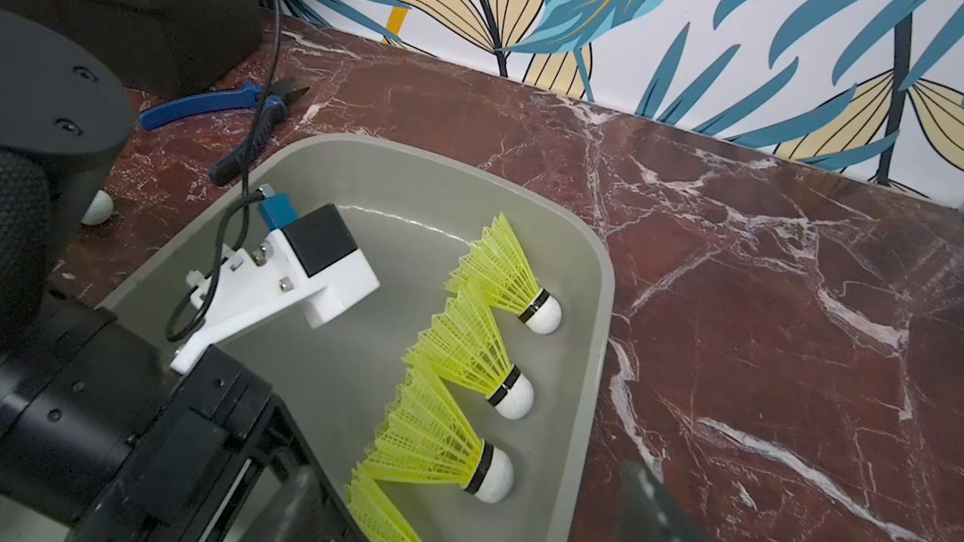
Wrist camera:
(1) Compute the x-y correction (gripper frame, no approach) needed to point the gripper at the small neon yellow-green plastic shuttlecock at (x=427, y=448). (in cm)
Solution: 2.3 to the left; 13.7 down
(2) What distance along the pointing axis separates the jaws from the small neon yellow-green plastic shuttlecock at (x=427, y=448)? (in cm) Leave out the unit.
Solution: 12.1
